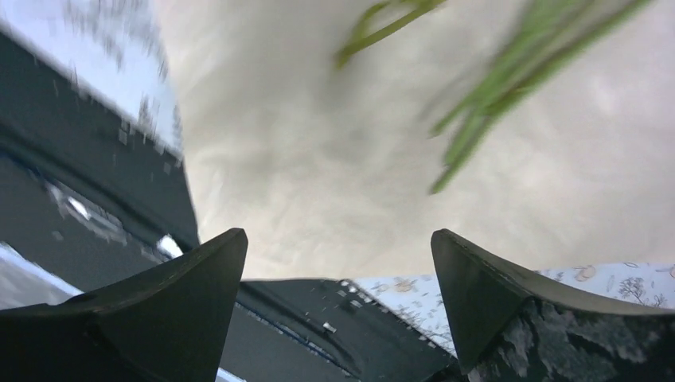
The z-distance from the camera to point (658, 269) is 0.243 m.
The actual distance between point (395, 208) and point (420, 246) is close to 0.033 m.
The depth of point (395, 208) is 0.217 m.
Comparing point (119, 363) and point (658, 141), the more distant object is point (658, 141).
